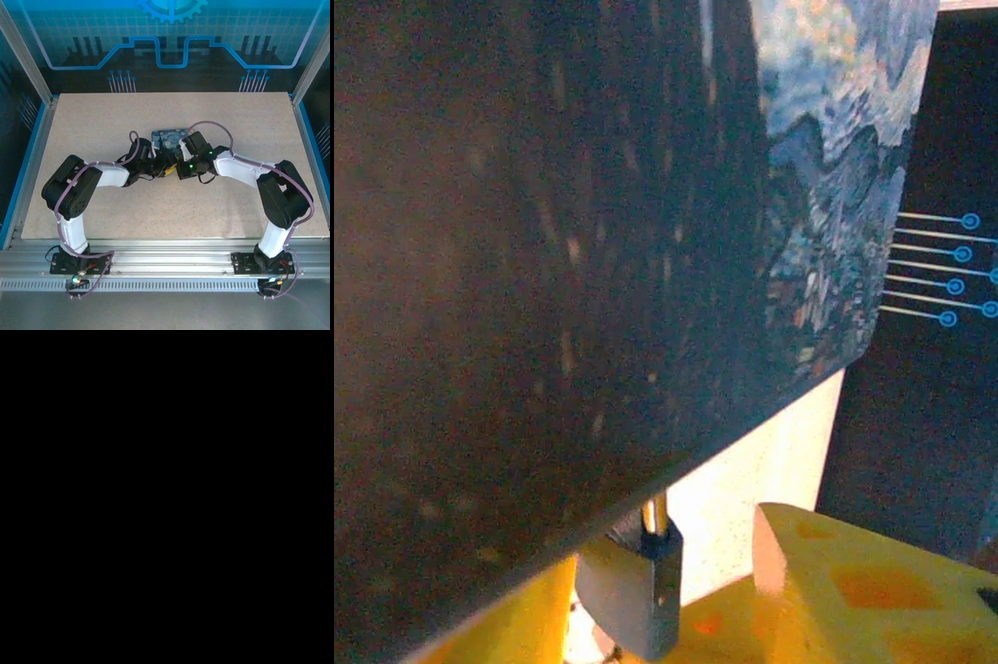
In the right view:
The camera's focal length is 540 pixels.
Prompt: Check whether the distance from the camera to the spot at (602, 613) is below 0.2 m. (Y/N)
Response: Y.

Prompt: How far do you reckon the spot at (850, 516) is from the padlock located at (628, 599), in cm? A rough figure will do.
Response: Close to 64 cm.

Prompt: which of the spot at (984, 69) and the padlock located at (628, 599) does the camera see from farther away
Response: My answer is the spot at (984, 69).

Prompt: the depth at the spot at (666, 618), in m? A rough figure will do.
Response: The spot at (666, 618) sits about 0.09 m away.

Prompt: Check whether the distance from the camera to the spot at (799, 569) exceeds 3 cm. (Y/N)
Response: Y.

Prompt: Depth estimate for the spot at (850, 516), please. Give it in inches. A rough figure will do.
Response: Approximately 26 in.

